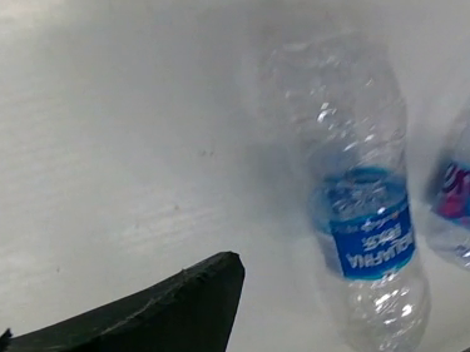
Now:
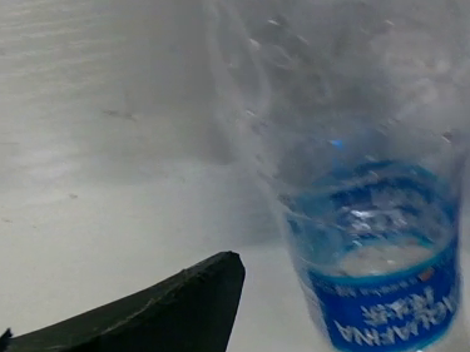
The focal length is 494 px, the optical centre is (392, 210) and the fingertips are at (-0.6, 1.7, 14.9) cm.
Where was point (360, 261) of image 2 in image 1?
[358, 212]
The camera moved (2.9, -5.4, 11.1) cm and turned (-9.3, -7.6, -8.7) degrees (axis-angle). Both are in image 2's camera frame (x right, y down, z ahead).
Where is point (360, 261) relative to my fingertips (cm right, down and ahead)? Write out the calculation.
Same point in image 1: (358, 212)
Lens distortion: small
Corrected for the turn = (358, 212) rotated by (9.3, 7.6, 8.7) degrees = (430, 131)
Parallax in y = 131 − 261 = -130 px
Pixels from centre = 131 − 210 = -79 px
Depth = (focal length × move down − pixels from centre × move ahead) / parallax = (494 × (-5.4) − (-79) × 11.1) / (-130) = (-2667.6 − (-876.9)) / (-130) = -1790.7 / (-130) = 13.8 cm
Right of the camera = (x − centre x) × depth / focal length = (360 − 392) × 13.8 / 494 = -0.9 cm
Down from the camera = (y − centre y) × depth / focal length = (261 − 210) × 13.8 / 494 = 1.4 cm
From the fingertips = (right, down, depth) − fingertips = (-0.9, 1.4, 13.8) − (-0.6, 1.7, 14.9) = (-0.3, -0.3, -1.1) cm
If I closed now, would that point be between the fingertips? maybe
